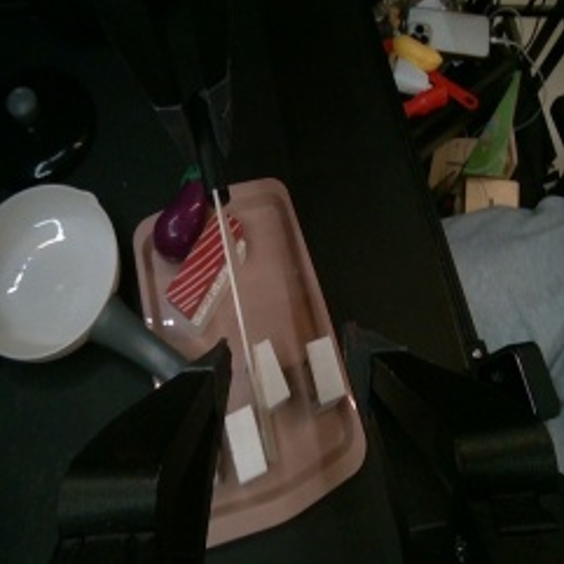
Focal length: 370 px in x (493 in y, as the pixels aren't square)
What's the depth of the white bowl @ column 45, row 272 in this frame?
Approximately 32.9 centimeters.

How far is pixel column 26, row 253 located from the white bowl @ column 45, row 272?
Approximately 2.2 centimeters.

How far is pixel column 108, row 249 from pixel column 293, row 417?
Approximately 19.6 centimeters.

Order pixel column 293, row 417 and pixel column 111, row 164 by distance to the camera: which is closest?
Pixel column 293, row 417.

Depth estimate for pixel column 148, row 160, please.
Approximately 38.4 centimeters.

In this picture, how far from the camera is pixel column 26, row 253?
Approximately 33.1 centimeters.

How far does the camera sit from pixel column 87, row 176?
Approximately 37.4 centimeters.

